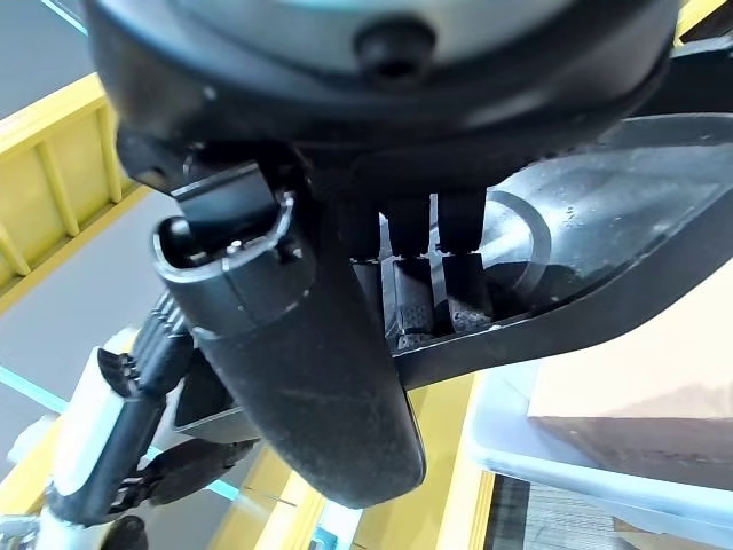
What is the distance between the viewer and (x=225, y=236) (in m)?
0.07

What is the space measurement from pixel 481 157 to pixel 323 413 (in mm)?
65

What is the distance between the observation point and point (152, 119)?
55 mm

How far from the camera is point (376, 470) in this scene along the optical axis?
3.81 inches

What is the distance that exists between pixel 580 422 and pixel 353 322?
527 millimetres

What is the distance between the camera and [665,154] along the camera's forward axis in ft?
0.47

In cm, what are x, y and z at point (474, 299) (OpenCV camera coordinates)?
(3.6, 0.5, 11.0)

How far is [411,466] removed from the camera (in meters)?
0.10

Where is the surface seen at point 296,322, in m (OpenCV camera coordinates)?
(-0.013, 0.008, 0.068)

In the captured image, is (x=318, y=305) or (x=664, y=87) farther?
(x=664, y=87)

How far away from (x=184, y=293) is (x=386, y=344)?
0.158 ft

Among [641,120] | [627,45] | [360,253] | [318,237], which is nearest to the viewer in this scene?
[627,45]

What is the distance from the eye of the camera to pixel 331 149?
58 mm

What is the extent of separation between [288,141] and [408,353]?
0.07 meters

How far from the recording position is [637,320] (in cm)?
10.2

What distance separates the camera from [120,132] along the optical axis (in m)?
0.06

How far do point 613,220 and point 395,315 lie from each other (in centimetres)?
9.5

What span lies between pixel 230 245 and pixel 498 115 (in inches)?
1.95

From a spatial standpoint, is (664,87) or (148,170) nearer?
(148,170)

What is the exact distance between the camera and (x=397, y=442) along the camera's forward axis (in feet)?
0.31

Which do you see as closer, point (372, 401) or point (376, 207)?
point (372, 401)

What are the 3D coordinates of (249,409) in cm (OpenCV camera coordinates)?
(-2.6, 2.9, 7.9)

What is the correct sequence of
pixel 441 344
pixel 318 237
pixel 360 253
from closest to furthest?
1. pixel 318 237
2. pixel 441 344
3. pixel 360 253
